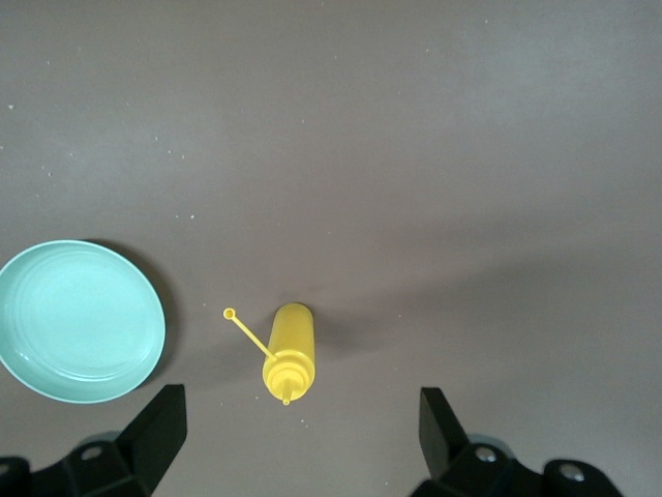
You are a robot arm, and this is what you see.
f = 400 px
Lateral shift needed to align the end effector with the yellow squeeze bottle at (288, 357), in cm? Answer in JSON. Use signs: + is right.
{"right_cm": -2.8}

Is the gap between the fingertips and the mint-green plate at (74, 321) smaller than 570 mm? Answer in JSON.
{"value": true}

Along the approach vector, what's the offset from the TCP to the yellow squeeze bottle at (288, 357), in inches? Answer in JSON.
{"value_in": 7.5}

